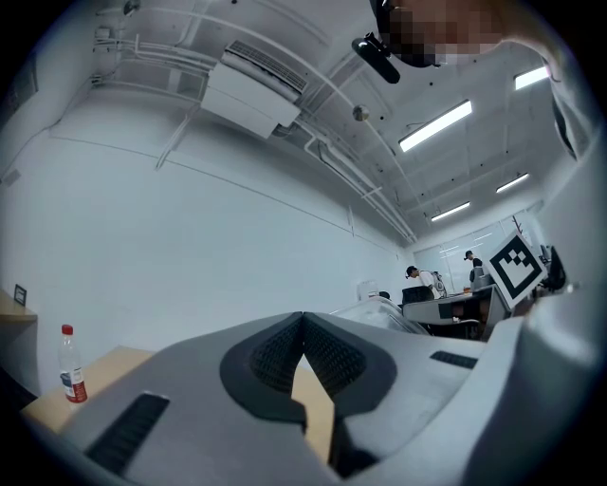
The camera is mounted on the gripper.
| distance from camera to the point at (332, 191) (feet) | 8.3 |
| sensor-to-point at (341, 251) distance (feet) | 6.7 |
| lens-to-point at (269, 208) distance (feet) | 4.8 |
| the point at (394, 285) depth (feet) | 10.1 |
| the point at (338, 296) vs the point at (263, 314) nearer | point at (263, 314) |
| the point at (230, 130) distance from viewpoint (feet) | 4.8 |
